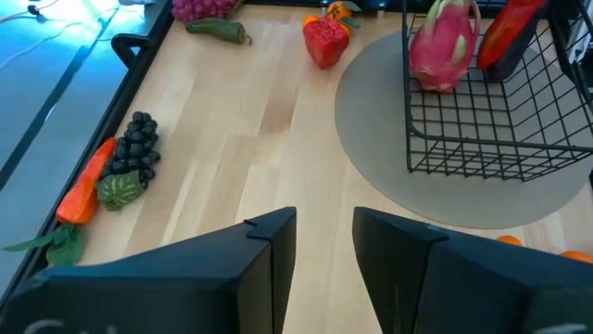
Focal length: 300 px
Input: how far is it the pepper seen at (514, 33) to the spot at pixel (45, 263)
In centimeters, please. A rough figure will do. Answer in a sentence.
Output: The distance separating the pepper seen at (514, 33) and the spot at pixel (45, 263) is roughly 71 cm.
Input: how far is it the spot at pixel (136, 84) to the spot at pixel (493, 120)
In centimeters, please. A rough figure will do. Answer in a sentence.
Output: The distance separating the spot at pixel (136, 84) and the spot at pixel (493, 120) is roughly 60 cm.
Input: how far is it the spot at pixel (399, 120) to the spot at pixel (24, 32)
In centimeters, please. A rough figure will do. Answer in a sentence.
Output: The distance separating the spot at pixel (399, 120) and the spot at pixel (24, 32) is roughly 271 cm.
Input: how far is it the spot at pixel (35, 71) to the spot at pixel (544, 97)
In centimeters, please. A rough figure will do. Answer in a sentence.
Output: The distance separating the spot at pixel (35, 71) and the spot at pixel (544, 97) is roughly 250 cm.
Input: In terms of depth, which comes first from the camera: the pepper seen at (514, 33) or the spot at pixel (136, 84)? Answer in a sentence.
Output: In the depth comparison of the pepper seen at (514, 33) and the spot at pixel (136, 84), the closer one is the pepper seen at (514, 33).
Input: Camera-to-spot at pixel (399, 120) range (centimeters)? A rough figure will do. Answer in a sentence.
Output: The camera sees the spot at pixel (399, 120) at a depth of 47 cm.
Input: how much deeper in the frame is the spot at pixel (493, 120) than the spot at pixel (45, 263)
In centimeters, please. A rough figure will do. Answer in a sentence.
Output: The difference in camera distance, the spot at pixel (493, 120) minus the spot at pixel (45, 263), is 6 cm.
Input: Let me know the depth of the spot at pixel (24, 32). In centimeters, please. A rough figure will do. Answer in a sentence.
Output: The distance between the lens and the spot at pixel (24, 32) is 204 cm.
